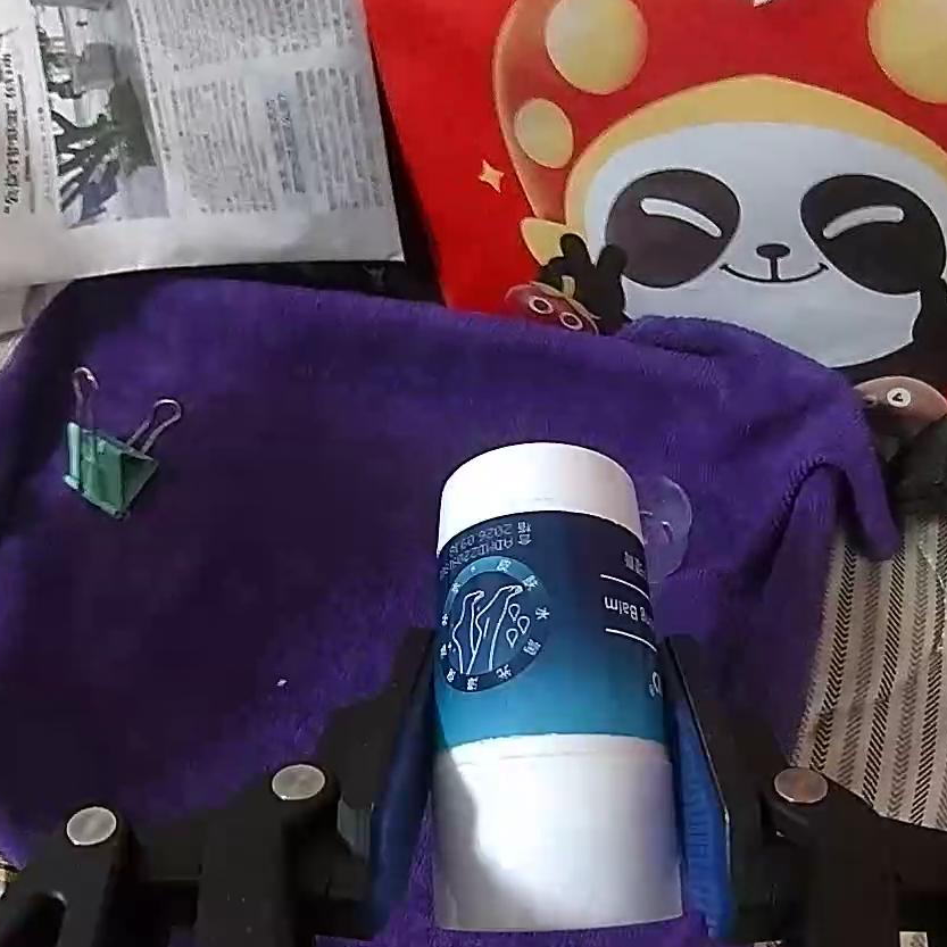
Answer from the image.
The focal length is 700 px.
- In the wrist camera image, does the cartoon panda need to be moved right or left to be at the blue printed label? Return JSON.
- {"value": "left"}
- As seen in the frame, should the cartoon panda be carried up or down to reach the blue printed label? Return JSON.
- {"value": "down"}
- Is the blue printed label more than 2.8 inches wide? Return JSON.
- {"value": false}
